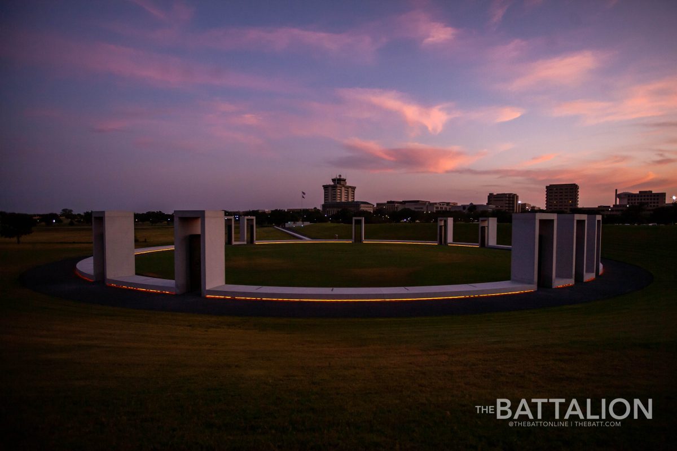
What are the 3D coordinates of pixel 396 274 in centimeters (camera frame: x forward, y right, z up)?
(1655, 279, -233)

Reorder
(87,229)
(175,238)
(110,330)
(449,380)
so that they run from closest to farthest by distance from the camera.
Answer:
1. (449,380)
2. (110,330)
3. (175,238)
4. (87,229)

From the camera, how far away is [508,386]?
14.6ft

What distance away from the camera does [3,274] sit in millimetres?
16375

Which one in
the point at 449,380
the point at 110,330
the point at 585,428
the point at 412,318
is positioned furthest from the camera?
the point at 412,318

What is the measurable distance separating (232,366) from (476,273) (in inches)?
558

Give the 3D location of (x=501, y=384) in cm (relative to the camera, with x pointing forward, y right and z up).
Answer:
(451, 212, -208)

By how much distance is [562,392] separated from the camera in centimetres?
428

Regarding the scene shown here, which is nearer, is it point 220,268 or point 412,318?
point 412,318

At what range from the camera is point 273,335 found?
7.59 metres

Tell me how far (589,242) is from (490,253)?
29.8 feet

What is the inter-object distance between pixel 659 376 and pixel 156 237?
5108 centimetres

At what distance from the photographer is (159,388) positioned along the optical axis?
172 inches

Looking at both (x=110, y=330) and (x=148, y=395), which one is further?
(x=110, y=330)

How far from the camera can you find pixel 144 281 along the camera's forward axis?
14016 mm

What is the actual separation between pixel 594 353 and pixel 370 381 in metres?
3.77

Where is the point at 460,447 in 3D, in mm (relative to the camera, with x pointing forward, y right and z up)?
(3254, 1148, -2087)

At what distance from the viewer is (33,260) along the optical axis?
21.8m

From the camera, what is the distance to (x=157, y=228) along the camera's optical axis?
7425cm

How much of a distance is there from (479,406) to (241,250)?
25573mm

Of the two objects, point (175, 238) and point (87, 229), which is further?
point (87, 229)

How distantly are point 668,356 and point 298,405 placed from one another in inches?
222

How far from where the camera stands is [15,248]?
29.7m
